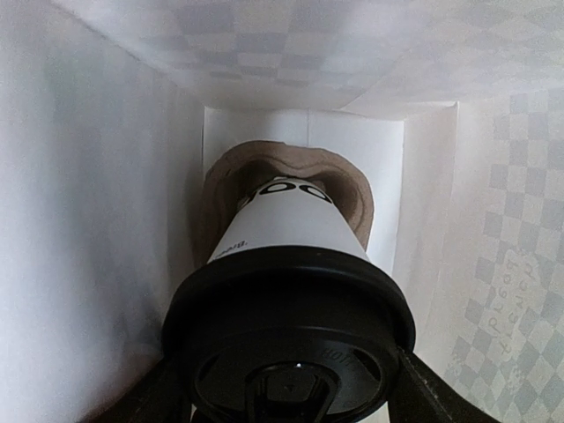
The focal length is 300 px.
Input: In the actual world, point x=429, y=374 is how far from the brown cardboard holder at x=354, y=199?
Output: 0.132 m
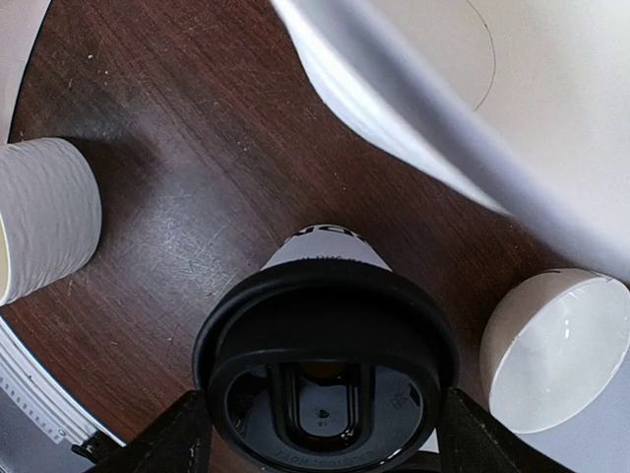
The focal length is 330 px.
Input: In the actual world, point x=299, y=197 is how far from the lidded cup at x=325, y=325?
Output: 0.124 m
